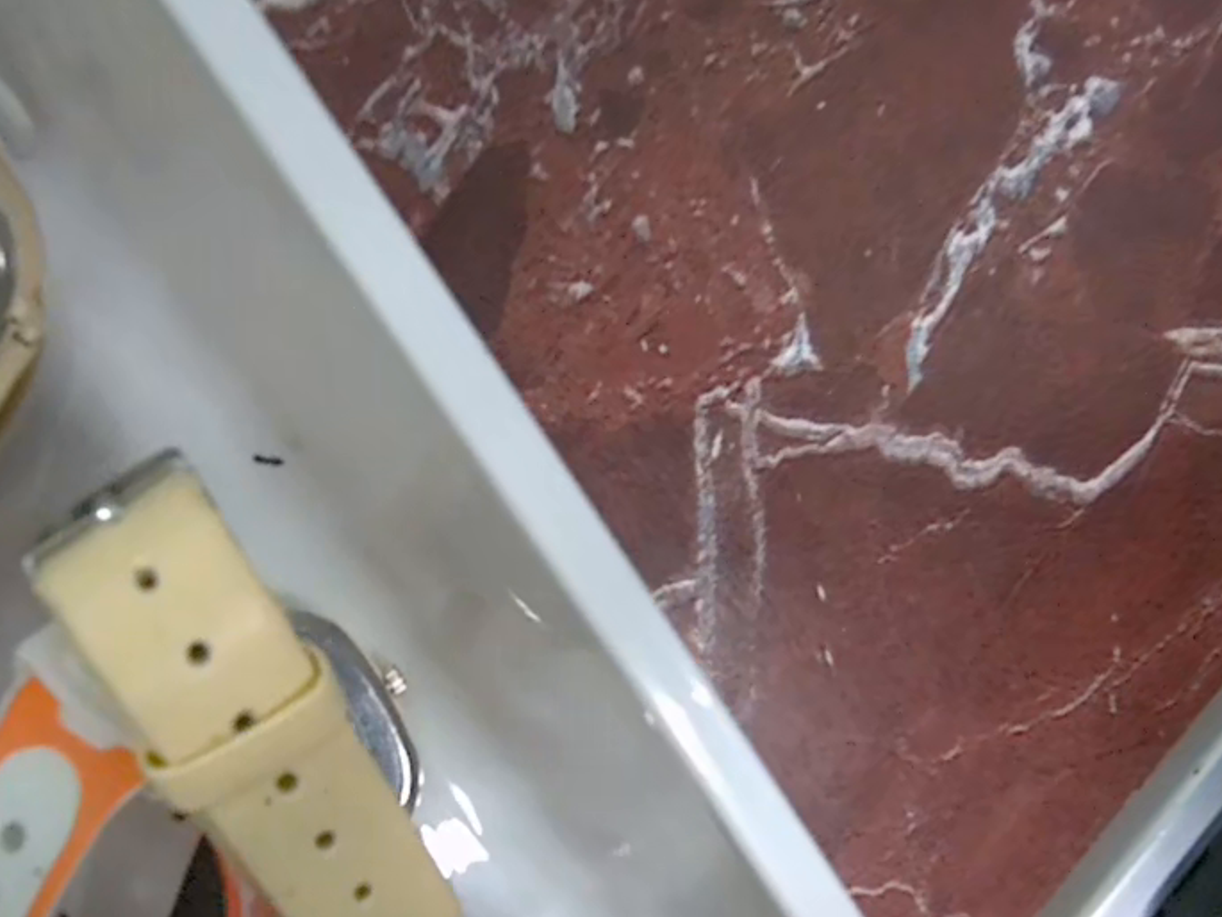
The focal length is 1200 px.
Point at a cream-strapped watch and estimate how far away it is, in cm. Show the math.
Position in the image: (231, 709)
Edges: (174, 806), (348, 705)
Apparent size = sqrt((348 - 174)^2 + (806 - 705)^2) = 201 px
Actual size ≈ 1.6 cm
Depth = focal length * actual size / apparent size = 1200 * 1.6 / 201 = 9.6 cm
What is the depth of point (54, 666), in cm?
10.5
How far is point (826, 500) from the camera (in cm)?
17.9
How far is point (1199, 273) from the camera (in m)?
0.193
